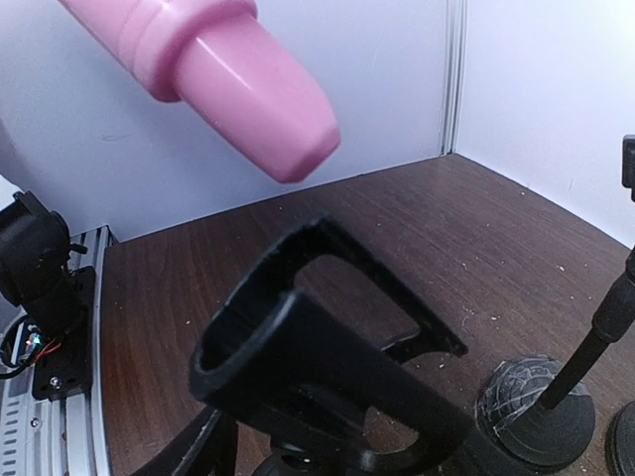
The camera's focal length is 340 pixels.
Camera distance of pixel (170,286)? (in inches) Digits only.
14.2
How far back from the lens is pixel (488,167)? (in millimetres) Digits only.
661
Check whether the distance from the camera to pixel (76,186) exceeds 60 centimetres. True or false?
False.
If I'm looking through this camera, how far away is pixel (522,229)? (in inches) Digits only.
17.2
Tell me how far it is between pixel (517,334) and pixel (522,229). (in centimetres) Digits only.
21.1
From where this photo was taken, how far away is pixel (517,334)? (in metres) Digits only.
0.286
